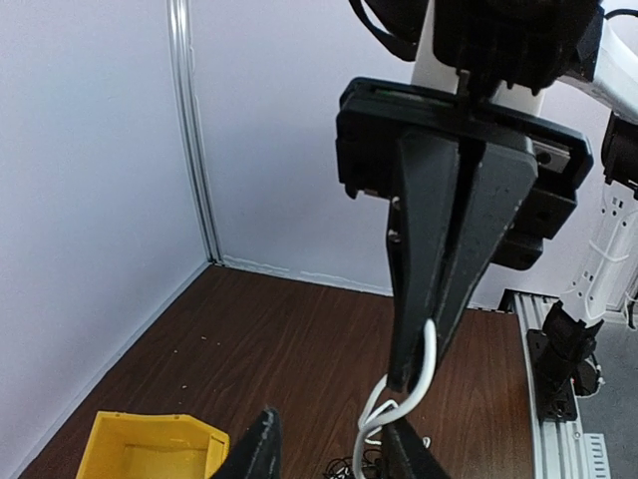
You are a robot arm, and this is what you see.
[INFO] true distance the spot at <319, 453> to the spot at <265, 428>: 385 mm.
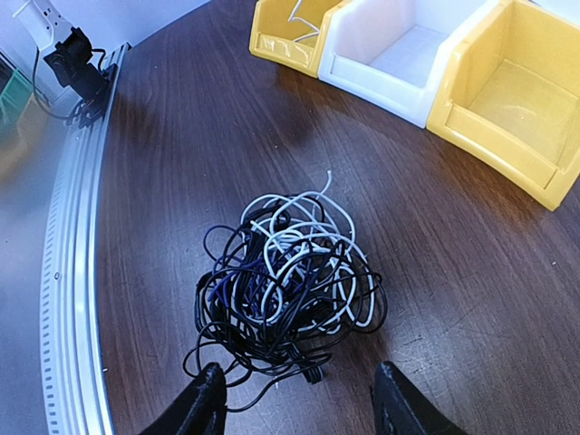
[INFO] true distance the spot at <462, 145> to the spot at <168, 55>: 514 mm.
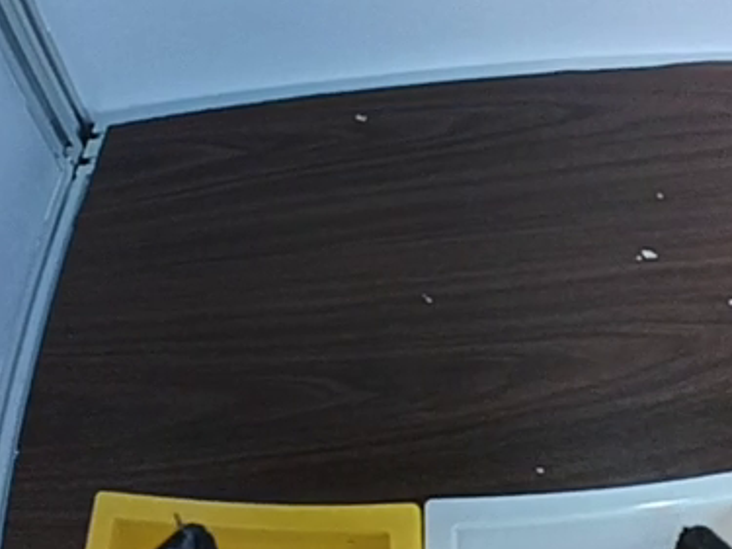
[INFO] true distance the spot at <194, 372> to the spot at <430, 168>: 190 mm.
